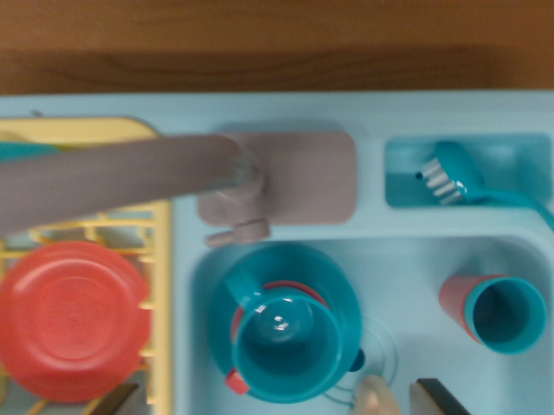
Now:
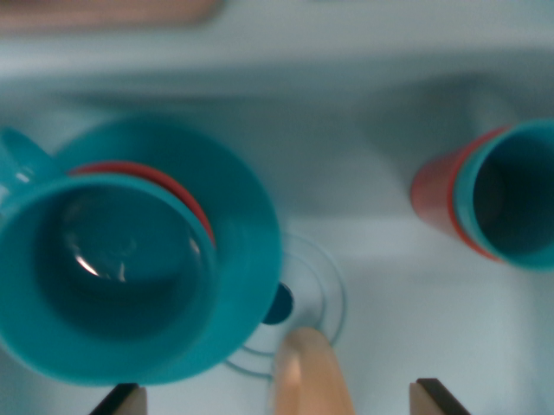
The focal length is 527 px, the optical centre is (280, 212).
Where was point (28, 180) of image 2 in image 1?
[259, 294]
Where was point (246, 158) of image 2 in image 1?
[341, 271]
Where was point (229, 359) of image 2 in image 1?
[326, 392]
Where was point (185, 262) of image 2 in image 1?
[313, 333]
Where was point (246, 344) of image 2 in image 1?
[337, 383]
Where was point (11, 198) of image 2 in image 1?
[254, 304]
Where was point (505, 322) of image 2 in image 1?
[496, 378]
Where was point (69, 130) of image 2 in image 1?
[244, 252]
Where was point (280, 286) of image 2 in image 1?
[359, 349]
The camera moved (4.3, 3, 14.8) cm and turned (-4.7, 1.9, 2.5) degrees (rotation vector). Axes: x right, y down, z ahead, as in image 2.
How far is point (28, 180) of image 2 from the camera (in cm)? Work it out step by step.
In image 1: (259, 294)
Lens distortion: small
Corrected for the turn = (259, 294) rotated by (4.7, -1.9, -2.5) degrees = (244, 252)
Disparity in x = 244 - 28 = 216 px
Pixels from centre = 244 - 280 = -36 px
Depth = (focal length · move right - pixels from centre · move ahead) / disparity = (527 · 4.3 - (-36) · 14.8) / 216 = (2266.1 - (-532.8)) / 216 = 2798.9 / 216 = 13.0 cm
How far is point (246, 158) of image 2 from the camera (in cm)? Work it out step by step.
In image 1: (341, 271)
Lens distortion: small
Corrected for the turn = (341, 271) rotated by (4.7, -1.9, -2.5) degrees = (325, 225)
Disparity in x = 325 - 246 = 79 px
Pixels from centre = 325 - 280 = 45 px
Depth = (focal length · move right - pixels from centre · move ahead) / disparity = (527 · 4.3 - 45 · 14.8) / 79 = (2266.1 - 666) / 79 = 1600.1 / 79 = 20.3 cm
